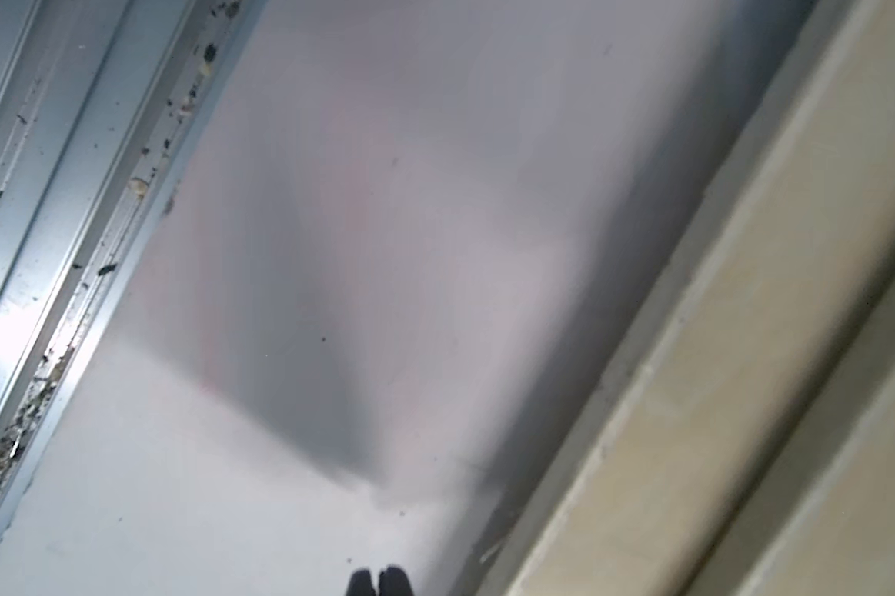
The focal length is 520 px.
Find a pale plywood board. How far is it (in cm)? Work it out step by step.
Position in the image: (791, 222)
Edges: (707, 201), (867, 292)
Size in pixels = sqrt((867 - 707)^2 + (292 - 201)^2) = 184 px
Actual size ≈ 3.0 cm
Depth = focal length * actual size / size in pixels = 520 * 3.0 / 184 = 8.5 cm
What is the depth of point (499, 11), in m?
0.09
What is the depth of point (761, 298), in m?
0.09
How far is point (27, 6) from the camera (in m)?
0.12
